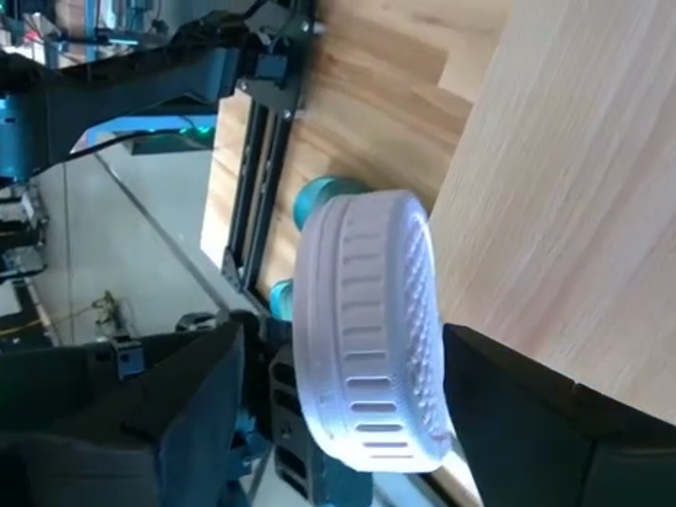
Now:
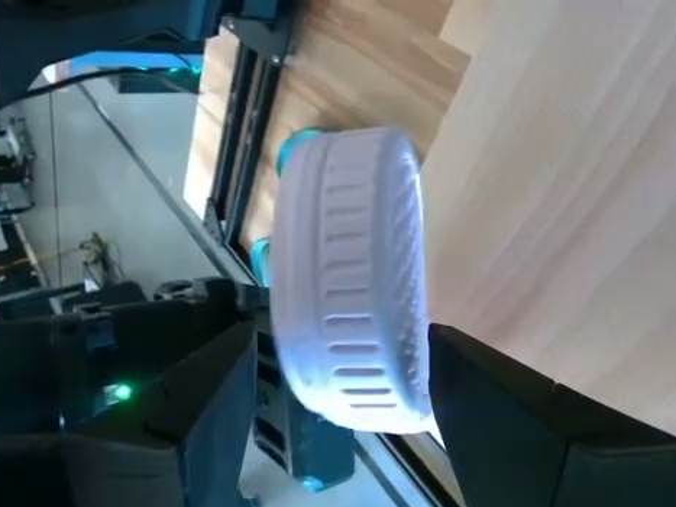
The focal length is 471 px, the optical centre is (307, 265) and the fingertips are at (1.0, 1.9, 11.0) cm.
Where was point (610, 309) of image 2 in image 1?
[629, 316]
